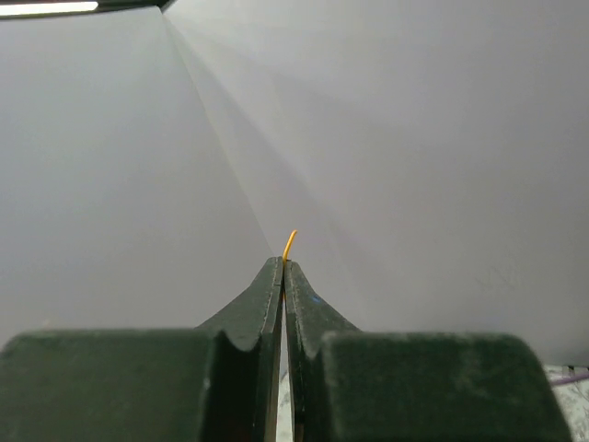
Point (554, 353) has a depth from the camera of 72.9 centimetres.
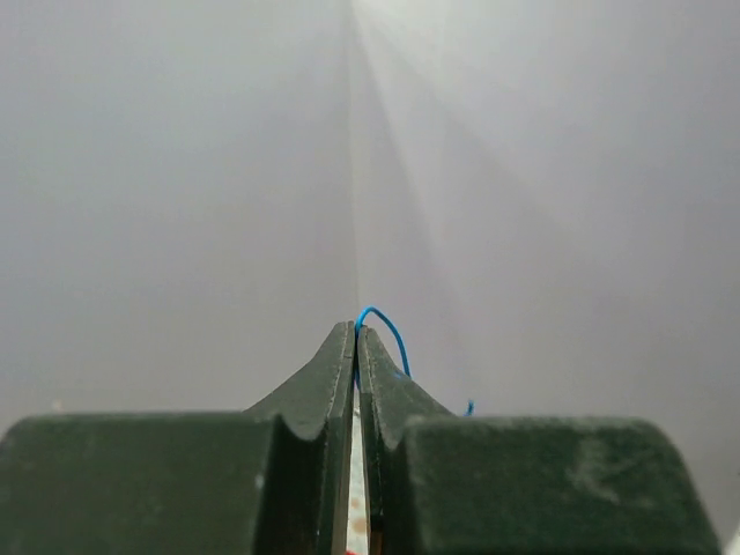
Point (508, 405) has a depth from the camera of 91.4 centimetres.
